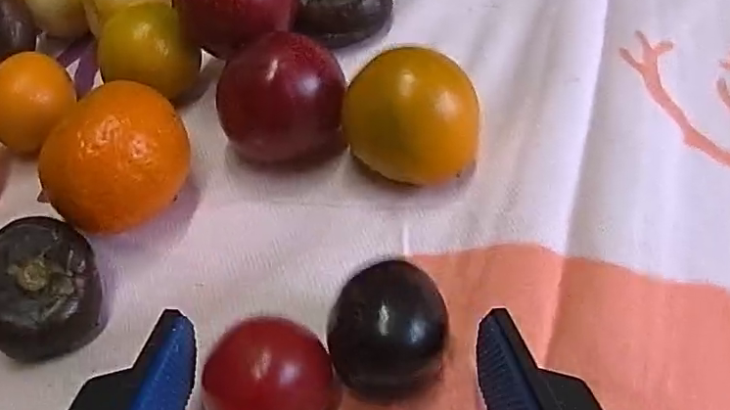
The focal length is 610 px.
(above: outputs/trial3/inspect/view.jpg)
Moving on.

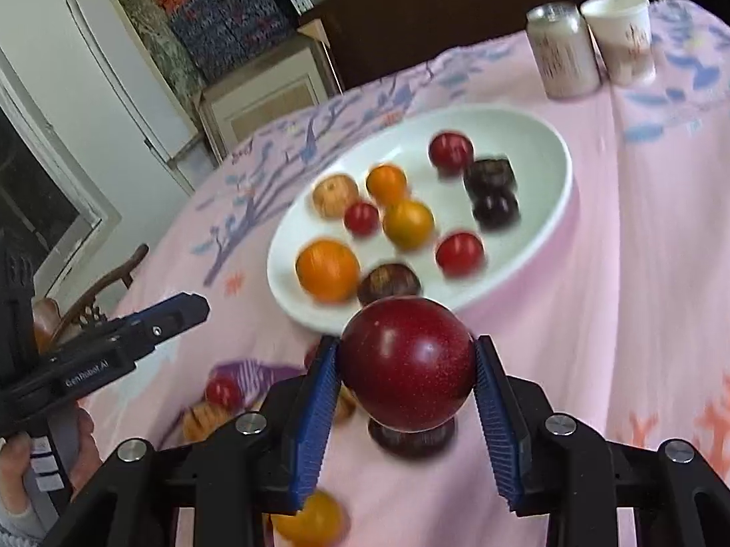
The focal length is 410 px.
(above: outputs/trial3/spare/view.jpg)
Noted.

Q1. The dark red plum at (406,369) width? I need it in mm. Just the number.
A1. 39

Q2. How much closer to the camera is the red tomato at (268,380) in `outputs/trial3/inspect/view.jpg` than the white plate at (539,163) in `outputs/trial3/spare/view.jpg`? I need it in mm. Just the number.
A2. 191

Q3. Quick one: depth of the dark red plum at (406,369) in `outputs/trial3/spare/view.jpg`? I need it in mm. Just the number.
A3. 103

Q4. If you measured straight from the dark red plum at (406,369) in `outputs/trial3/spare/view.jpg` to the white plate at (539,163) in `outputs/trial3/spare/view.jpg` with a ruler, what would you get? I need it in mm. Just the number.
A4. 245

